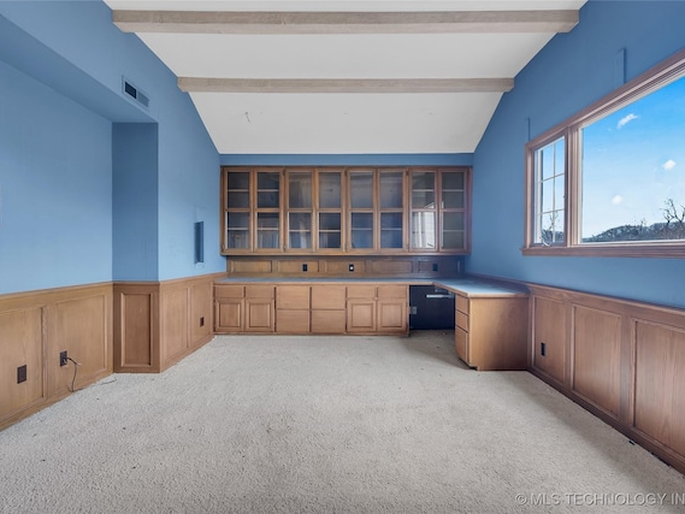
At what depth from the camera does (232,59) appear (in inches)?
118

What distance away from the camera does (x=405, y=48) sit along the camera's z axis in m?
2.80

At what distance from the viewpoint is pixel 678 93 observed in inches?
64.2

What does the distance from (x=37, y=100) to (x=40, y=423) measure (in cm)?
234

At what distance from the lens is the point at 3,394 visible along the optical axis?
6.69 feet

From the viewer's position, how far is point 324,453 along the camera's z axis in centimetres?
172

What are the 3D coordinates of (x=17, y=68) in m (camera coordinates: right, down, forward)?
(-2.25, -1.31, 2.10)

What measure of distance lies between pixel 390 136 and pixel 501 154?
1.48m

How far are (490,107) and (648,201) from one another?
2.41 metres

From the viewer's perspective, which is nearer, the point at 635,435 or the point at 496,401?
the point at 635,435

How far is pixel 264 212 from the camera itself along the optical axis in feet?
15.0

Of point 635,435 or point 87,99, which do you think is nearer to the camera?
point 635,435

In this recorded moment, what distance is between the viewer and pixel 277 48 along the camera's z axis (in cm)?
282

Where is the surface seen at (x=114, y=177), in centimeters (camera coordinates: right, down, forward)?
(-222, -78, 293)

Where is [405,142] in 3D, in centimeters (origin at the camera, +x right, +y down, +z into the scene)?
(92, -167, 425)

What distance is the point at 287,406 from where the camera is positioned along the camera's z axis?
228 cm

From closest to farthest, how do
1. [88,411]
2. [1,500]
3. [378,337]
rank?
[1,500] → [88,411] → [378,337]

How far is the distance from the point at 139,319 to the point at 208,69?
2.70m

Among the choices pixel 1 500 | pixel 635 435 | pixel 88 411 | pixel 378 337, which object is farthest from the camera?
pixel 378 337

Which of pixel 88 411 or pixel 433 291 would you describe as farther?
pixel 433 291

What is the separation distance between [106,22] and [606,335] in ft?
14.4

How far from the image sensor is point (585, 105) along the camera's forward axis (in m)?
2.21

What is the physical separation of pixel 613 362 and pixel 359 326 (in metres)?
2.73
